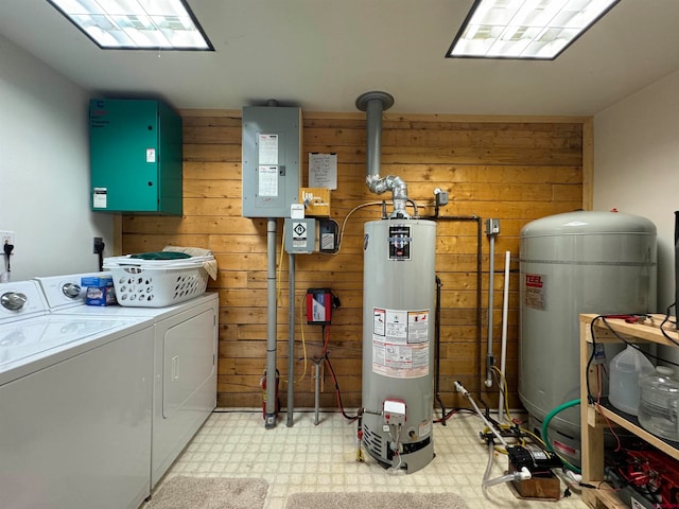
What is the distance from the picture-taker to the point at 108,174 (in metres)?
1.85

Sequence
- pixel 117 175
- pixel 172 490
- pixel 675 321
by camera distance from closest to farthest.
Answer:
pixel 675 321
pixel 172 490
pixel 117 175

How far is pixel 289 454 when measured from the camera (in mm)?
1632

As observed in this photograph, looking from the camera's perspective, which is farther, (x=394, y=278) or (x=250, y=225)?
(x=250, y=225)

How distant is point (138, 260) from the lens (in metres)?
1.50

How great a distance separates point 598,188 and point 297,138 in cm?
231

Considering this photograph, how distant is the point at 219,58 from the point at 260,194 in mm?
793

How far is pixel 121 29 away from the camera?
1.38 metres

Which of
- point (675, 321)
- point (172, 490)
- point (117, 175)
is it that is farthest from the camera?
point (117, 175)

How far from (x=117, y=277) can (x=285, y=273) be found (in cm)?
103

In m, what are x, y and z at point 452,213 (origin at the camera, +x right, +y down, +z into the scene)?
(0.90, -0.32, 2.12)

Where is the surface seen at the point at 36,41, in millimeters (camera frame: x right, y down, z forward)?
(-1617, -1136, 1427)

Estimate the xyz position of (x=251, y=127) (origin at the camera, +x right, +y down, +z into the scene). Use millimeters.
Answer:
(-614, -890, 1875)

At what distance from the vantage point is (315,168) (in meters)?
2.10

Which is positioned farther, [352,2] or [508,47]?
[508,47]

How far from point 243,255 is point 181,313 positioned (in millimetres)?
659

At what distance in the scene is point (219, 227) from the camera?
211 cm

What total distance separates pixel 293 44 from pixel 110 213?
5.94 feet

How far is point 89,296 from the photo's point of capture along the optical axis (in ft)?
5.02

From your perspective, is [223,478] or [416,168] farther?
[416,168]

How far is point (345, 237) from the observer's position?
2.10m

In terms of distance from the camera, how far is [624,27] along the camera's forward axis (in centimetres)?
130

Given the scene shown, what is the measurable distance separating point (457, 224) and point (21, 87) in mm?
2849
